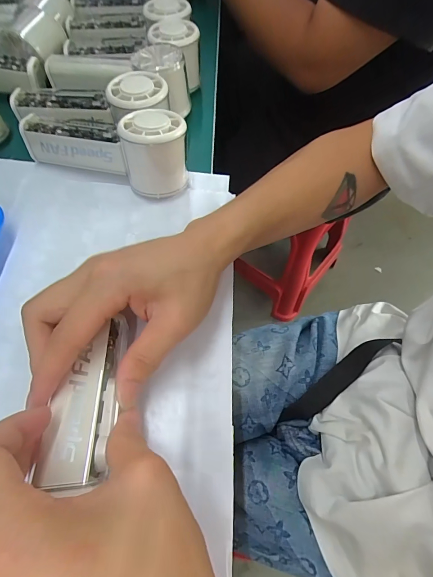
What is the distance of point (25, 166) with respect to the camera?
1.050 feet

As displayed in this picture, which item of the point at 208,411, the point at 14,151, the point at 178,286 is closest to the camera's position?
the point at 178,286

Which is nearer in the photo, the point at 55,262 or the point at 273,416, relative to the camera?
the point at 55,262

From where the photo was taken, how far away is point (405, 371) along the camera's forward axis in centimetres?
31.8

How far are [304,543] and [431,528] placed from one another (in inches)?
4.40

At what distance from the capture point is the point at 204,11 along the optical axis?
1.813ft

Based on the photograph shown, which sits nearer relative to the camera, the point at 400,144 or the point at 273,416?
the point at 400,144

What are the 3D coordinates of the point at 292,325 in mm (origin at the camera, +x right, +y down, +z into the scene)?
(95, 46, 407)

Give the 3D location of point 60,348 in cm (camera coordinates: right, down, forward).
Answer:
(-8.2, 3.2, 17.3)

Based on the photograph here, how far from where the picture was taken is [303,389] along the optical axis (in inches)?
13.99

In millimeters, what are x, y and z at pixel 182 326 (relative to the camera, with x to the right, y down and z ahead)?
(-21, 23, 197)

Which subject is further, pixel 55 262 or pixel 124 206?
pixel 124 206

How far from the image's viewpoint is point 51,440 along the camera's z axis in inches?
6.69

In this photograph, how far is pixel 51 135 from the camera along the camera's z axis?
0.961 ft

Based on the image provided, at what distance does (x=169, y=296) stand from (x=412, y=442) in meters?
0.26

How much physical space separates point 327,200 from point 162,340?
0.620 ft

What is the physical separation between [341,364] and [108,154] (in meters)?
0.32

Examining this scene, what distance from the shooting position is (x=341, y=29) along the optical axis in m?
0.39

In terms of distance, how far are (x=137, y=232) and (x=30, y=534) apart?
22.4 cm

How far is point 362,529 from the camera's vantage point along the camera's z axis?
27.6 centimetres

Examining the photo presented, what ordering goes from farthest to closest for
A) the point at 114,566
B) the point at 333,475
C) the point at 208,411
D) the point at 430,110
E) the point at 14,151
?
the point at 14,151 > the point at 333,475 > the point at 430,110 > the point at 208,411 > the point at 114,566

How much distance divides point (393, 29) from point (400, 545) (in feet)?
1.74

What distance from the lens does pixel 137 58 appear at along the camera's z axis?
33.2cm
